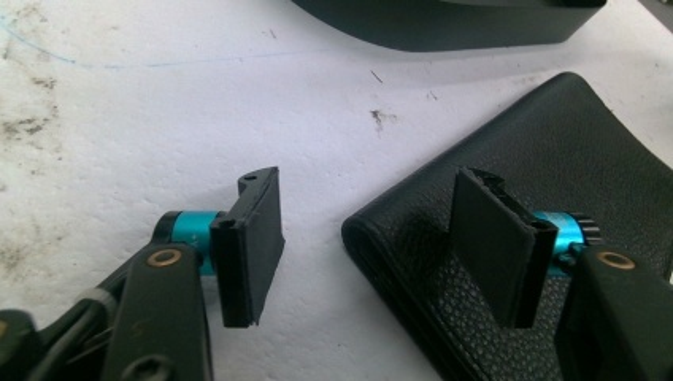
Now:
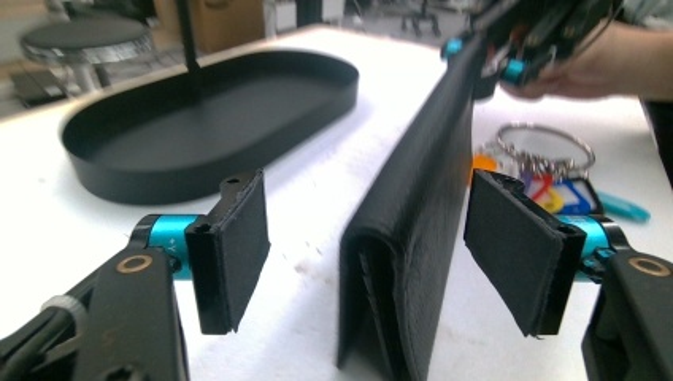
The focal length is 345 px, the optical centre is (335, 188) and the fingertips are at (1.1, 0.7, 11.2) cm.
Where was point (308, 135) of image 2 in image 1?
[508, 46]
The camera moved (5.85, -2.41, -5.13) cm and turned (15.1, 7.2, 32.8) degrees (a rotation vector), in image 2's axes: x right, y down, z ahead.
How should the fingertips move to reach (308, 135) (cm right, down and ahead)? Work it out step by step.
In image 1: (508, 46)
Lens distortion: small
Corrected for the turn = (508, 46) rotated by (-15.1, -7.2, -32.8) degrees = (380, 94)
Parallax in x = 380 − 308 = 72 px
Pixels from centre = 380 − 335 = 45 px
Depth = (focal length × move right − pixels from centre × move ahead) / parallax = (345 × 5.85 − 45 × (-5.13)) / 72 = (2018.25 − (-230.85)) / 72 = 2249.1 / 72 = 31.2 cm
Right of the camera = (x − centre x) × depth / focal length = (308 − 335) × 31.2 / 345 = -2.4 cm
Down from the camera = (y − centre y) × depth / focal length = (135 − 188) × 31.2 / 345 = -4.8 cm
From the fingertips = (right, down, depth) − fingertips = (-2.4, -4.8, 31.2) − (1.1, 0.7, 11.2) = (-3.5, -5.5, 20.0) cm
Between the fingers? no
